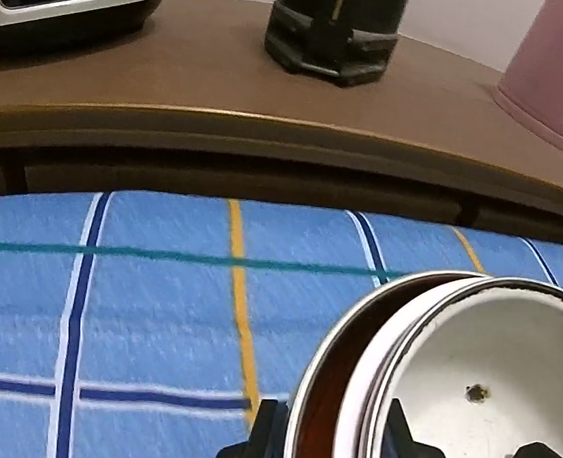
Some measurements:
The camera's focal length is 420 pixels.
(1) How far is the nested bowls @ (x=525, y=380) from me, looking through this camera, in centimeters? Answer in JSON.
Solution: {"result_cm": 12.0}
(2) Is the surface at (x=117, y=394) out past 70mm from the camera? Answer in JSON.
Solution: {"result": true}
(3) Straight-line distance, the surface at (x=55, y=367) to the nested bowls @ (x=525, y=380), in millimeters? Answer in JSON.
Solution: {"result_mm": 182}
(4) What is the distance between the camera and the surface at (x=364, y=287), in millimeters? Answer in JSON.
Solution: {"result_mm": 218}
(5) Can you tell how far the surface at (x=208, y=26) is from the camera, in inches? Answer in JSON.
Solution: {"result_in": 15.3}
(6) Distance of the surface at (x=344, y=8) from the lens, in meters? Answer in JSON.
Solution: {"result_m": 0.274}
